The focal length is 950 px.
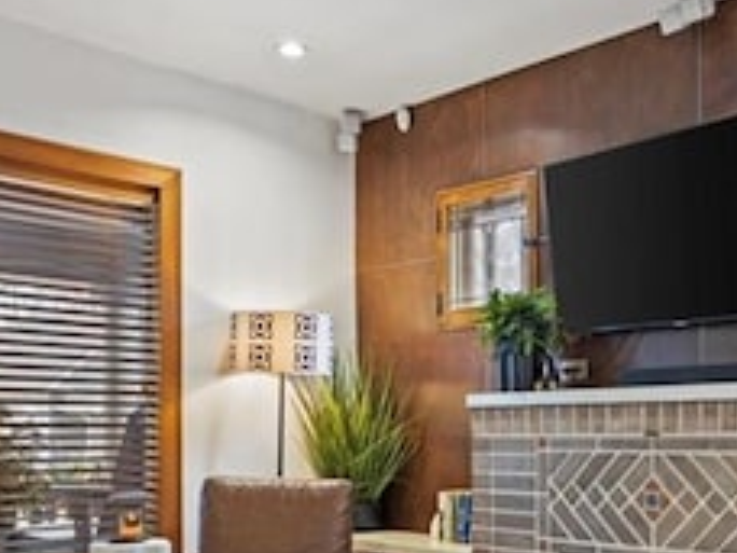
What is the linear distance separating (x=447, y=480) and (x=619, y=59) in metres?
2.02

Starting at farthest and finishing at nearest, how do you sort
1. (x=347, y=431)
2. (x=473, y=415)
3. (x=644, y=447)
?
(x=347, y=431), (x=473, y=415), (x=644, y=447)

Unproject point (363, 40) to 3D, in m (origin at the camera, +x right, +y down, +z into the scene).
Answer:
(0.01, -0.94, 4.19)

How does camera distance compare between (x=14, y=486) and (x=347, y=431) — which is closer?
(x=14, y=486)

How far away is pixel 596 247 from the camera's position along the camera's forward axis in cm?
373

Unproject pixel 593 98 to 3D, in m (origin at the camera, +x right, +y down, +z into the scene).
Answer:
(0.95, -0.72, 4.06)

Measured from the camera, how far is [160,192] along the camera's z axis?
4487 mm

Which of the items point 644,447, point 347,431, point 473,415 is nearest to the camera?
point 644,447

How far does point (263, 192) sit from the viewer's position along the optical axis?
486cm

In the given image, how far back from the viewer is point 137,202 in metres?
4.46

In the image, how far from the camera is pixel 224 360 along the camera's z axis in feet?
14.9

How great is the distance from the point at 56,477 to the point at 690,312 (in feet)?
8.63

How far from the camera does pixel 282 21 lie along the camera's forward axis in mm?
4037

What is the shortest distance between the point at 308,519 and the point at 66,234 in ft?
5.09

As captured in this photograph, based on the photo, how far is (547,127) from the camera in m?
4.24

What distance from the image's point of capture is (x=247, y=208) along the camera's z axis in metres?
4.78

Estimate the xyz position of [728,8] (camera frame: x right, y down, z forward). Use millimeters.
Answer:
(1352, -979, 3599)

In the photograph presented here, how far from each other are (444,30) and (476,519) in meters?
1.98

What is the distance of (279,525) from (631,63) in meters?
2.39

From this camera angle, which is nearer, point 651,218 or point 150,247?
point 651,218

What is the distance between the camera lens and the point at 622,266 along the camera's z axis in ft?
11.9

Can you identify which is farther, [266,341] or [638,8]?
[266,341]

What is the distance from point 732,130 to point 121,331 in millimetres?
2656
